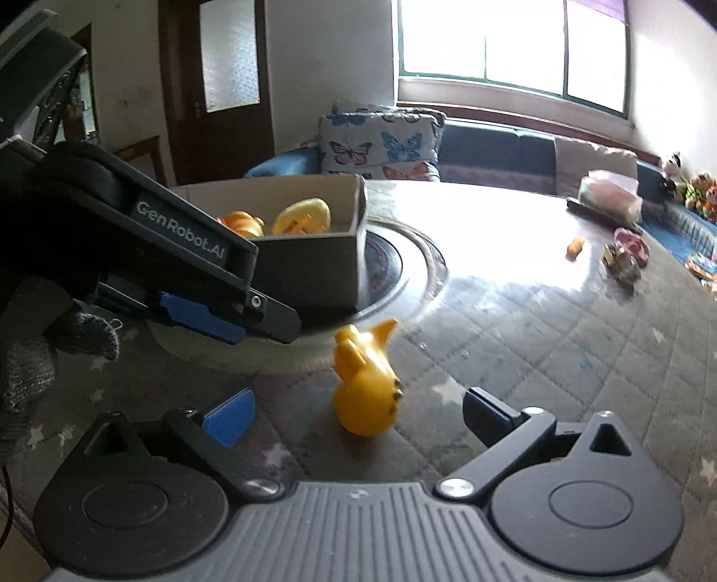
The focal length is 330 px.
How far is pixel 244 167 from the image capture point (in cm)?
216.6

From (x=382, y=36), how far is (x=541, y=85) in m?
1.42

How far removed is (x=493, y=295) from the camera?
0.29 metres

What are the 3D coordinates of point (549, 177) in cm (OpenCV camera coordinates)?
(110.8, -76.7, 159.9)

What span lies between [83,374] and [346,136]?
5.268 feet

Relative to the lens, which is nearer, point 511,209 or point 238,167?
point 511,209

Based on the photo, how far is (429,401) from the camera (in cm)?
20.1

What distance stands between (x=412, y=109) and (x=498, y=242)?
1512 millimetres

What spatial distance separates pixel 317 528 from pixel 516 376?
0.20 meters

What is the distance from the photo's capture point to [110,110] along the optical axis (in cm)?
173.4

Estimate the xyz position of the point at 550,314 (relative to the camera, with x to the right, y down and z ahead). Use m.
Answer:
(0.173, 0.004, 0.266)

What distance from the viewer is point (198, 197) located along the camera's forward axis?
0.40m

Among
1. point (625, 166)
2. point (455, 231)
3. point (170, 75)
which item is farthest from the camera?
point (170, 75)

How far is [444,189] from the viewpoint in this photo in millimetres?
562

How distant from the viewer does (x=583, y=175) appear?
1.47 meters

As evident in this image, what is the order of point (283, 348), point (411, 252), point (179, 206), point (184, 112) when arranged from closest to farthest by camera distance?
point (179, 206)
point (283, 348)
point (411, 252)
point (184, 112)

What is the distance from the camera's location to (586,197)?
20.11 inches

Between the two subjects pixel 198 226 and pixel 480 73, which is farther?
pixel 480 73

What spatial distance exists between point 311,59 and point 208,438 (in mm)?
2141

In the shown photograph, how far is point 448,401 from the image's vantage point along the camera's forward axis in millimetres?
200

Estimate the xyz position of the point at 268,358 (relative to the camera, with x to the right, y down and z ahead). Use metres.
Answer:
(-0.066, 0.036, 0.236)

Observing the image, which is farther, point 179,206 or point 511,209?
point 511,209

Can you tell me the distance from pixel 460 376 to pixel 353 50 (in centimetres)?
202.9
